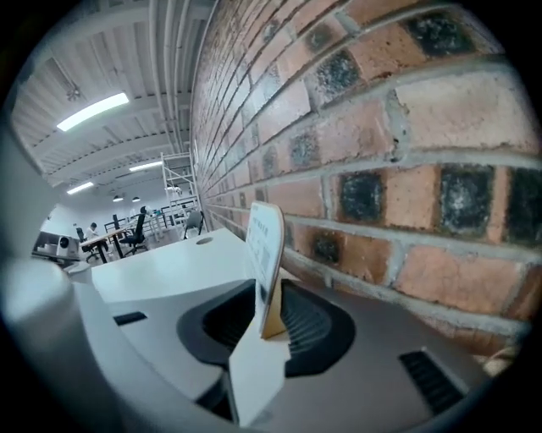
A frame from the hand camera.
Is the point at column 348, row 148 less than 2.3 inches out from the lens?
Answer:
nope
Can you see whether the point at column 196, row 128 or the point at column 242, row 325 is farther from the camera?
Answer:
the point at column 196, row 128
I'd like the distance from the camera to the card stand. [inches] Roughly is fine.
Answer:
4 inches
